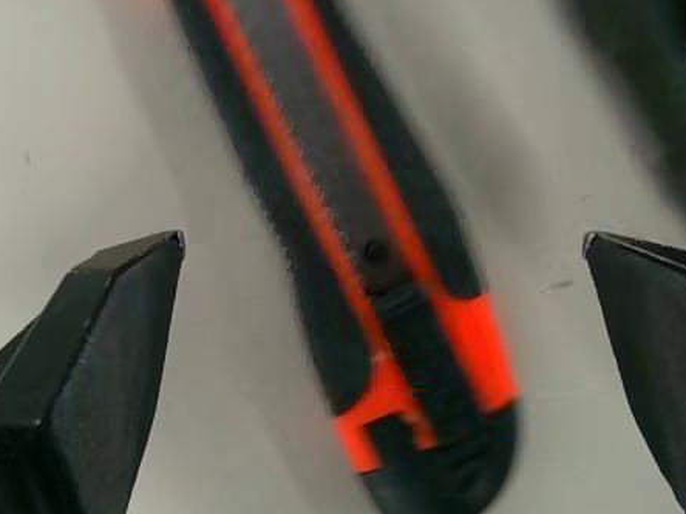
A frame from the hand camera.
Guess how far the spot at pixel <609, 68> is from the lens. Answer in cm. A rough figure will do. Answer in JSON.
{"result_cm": 13}

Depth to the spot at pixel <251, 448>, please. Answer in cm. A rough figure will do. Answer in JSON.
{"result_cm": 13}

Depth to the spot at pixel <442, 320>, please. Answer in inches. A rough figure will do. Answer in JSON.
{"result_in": 5}

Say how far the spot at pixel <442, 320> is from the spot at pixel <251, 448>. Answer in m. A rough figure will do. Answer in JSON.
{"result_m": 0.05}

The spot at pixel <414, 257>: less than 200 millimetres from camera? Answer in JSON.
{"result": true}

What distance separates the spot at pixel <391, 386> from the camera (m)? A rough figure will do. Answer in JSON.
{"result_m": 0.12}

